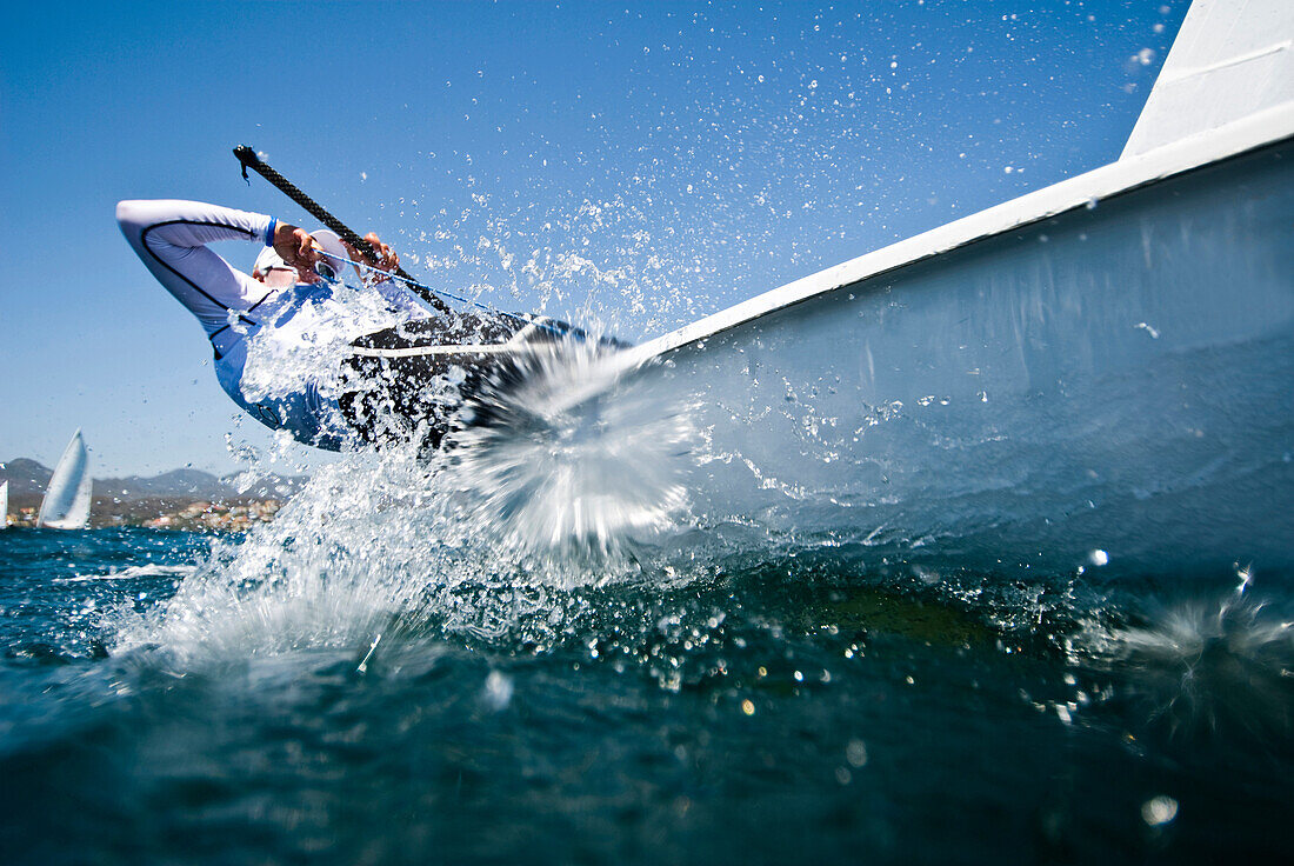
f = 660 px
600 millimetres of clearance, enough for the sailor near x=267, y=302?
yes
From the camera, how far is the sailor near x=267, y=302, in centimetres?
170.7 centimetres
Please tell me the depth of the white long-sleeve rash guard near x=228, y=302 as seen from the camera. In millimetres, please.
1709 millimetres
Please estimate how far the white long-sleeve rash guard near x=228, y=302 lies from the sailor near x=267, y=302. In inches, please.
4.0 inches
